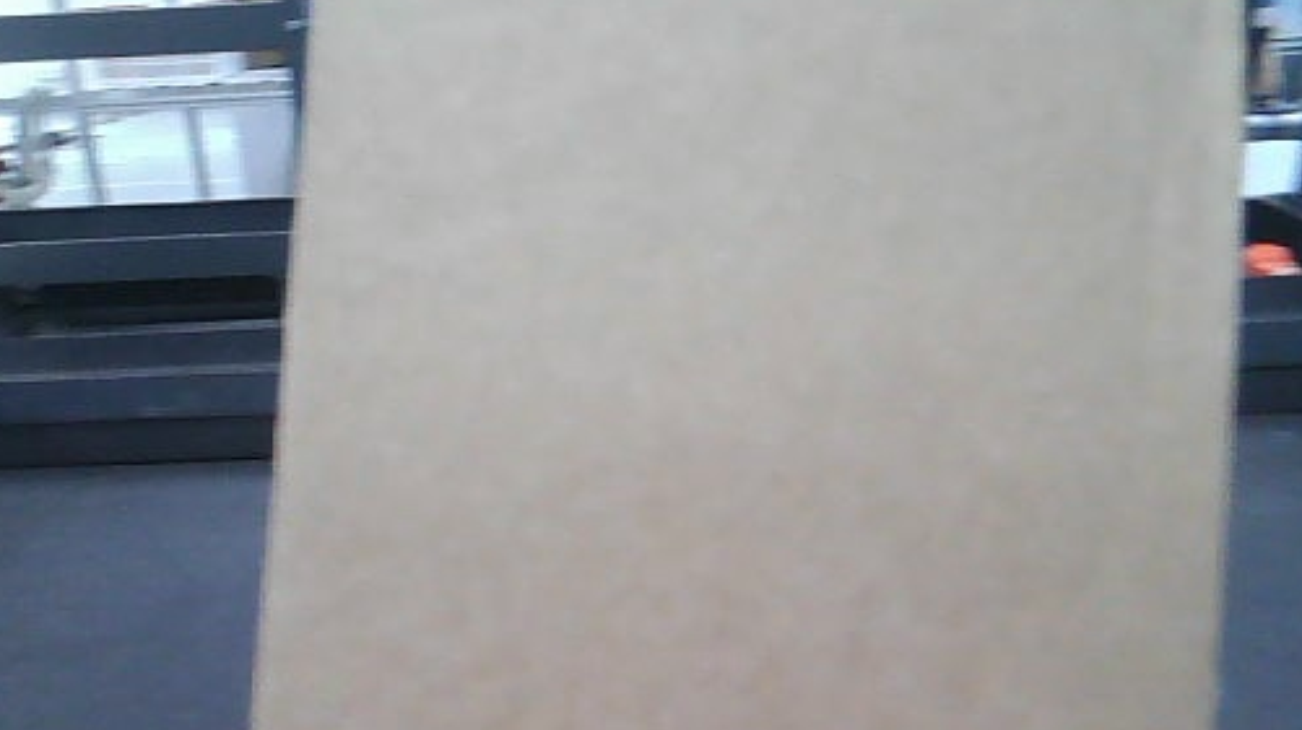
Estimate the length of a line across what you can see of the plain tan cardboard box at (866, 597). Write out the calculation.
Real size ≈ 5.8 cm
Opposite edges: (268, 562), (1220, 619)
Apparent size = √((1220 − 268)² + (619 − 562)²) = 954 px
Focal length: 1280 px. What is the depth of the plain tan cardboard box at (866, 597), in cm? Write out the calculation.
Depth = focal length × real size ÷ apparent size = 1280 × 5.8 ÷ 954 = 7.8 cm
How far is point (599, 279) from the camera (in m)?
0.079
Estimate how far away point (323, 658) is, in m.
0.079
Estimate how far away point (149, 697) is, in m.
0.727
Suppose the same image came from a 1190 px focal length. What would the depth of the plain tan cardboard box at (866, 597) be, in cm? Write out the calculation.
Depth = focal length × real size ÷ apparent size = 1190 × 5.8 ÷ 954 = 7.2 cm
